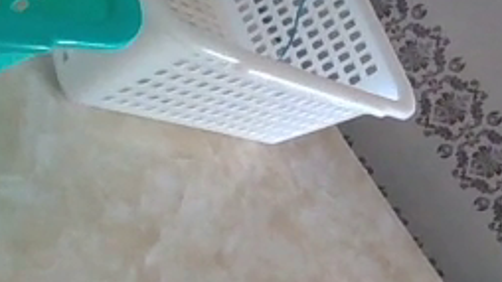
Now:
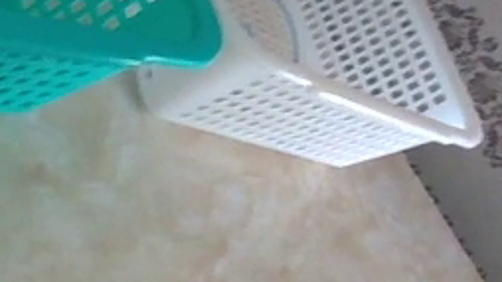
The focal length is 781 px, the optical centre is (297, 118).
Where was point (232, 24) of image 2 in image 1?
[152, 0]
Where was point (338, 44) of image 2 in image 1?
[265, 16]
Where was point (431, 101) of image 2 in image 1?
[363, 72]
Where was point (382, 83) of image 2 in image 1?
[312, 56]
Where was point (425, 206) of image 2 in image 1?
[360, 178]
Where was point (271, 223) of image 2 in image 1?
[204, 207]
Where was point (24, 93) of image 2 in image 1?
out of view
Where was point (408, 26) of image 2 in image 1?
out of view
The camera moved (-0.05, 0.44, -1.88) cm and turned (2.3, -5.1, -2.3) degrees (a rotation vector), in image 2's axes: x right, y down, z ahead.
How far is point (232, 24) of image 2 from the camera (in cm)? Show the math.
In image 1: (152, 0)
Lens distortion: small
With the camera's turn undone = (152, 0) rotated by (-2.3, 5.1, 2.3) degrees = (228, 29)
Disparity in y = 29 - 24 = 5 px, too small to triangulate
Depth ≈ 37.1 cm
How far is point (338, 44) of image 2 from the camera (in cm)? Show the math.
In image 1: (265, 16)
Lens distortion: small
With the camera's turn undone = (265, 16) rotated by (-2.3, 5.1, 2.3) degrees = (338, 48)
Disparity in y = 48 - 44 = 4 px, too small to triangulate
Depth ≈ 63.7 cm
